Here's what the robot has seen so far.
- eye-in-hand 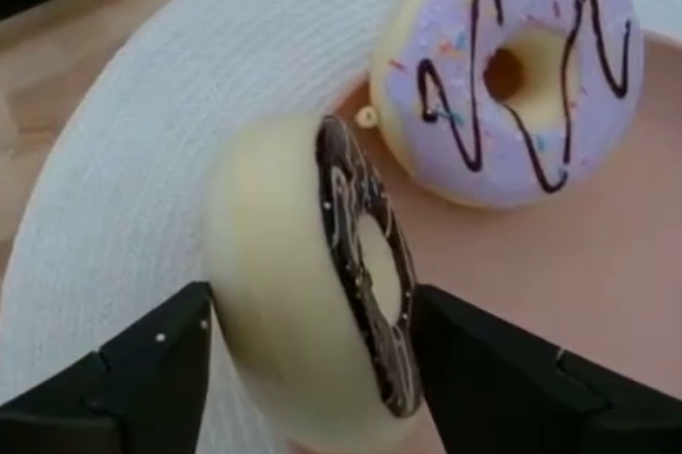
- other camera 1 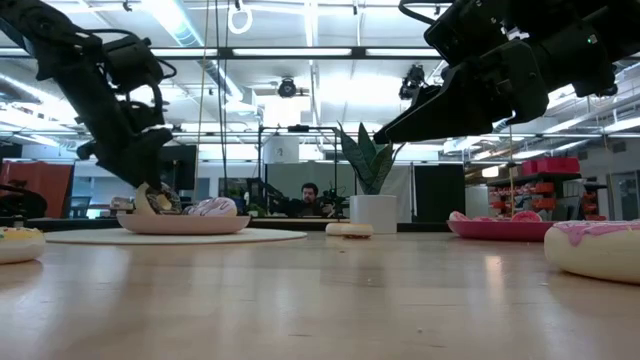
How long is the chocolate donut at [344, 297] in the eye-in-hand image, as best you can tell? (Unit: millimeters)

68 millimeters

